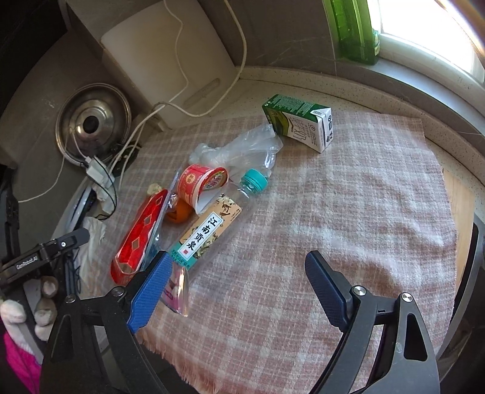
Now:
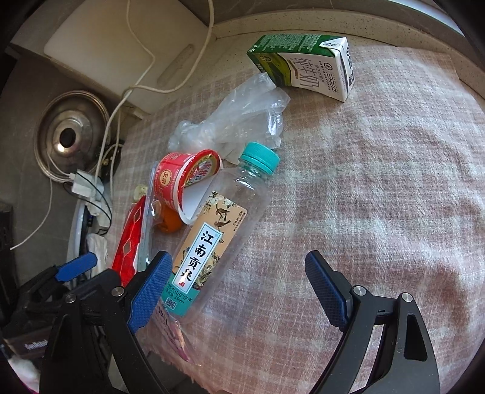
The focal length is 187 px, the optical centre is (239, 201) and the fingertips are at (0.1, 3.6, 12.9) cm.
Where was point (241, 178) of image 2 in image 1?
[242, 188]
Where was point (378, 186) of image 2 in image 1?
[329, 208]
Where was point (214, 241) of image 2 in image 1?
[217, 225]
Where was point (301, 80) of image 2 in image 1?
[294, 133]
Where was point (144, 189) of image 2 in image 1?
[158, 188]
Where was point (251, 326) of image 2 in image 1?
[229, 294]
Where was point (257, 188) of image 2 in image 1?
[250, 198]
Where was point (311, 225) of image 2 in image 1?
[281, 227]
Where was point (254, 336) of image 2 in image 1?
[229, 303]
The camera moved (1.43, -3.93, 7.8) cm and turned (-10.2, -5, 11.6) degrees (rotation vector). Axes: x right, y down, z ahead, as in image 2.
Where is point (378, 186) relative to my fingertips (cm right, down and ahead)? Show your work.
Match in image 1: (329, 208)
Lens distortion: large, but it has little effect on this depth
Corrected for the turn = (329, 208) rotated by (10.2, 5, -11.6) degrees = (348, 153)
Parallax in y = 153 - 186 = -33 px
Pixels from centre = 153 - 201 = -48 px
Depth = (focal length × move down - pixels from centre × move ahead) / parallax = (187 × (-3.93) - (-48) × 7.8) / (-33) = (-734.91 - (-374.4)) / (-33) = -360.51 / (-33) = 10.9 cm
Right of the camera ≈ 10.1 cm
Down from the camera ≈ -1.1 cm
From the fingertips = (right, down, depth) - fingertips = (10.1, -1.1, 10.9) - (0.1, 3.6, 12.9) = (10.0, -4.7, -2.0) cm
Is that point where the fingertips would close? no
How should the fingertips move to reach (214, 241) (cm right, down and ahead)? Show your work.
Match in image 1: (217, 225)
Lens distortion: small
Corrected for the turn = (217, 225) rotated by (10.2, 5, -11.6) degrees = (235, 194)
Parallax in y = 194 - 241 = -47 px
Pixels from centre = 194 - 201 = -7 px
Depth = (focal length × move down - pixels from centre × move ahead) / parallax = (187 × (-3.93) - (-7) × 7.8) / (-47) = (-734.91 - (-54.6)) / (-47) = -680.31 / (-47) = 14.5 cm
Right of the camera = (x - centre x) × depth / focal length = (214 - 239) × 14.5 / 187 = -1.9 cm
Down from the camera = (y - centre y) × depth / focal length = (241 - 201) × 14.5 / 187 = 3.1 cm
From the fingertips = (right, down, depth) - fingertips = (-1.9, 3.1, 14.5) - (0.1, 3.6, 12.9) = (-2.0, -0.5, 1.6) cm
Is that point where the fingertips would close? no
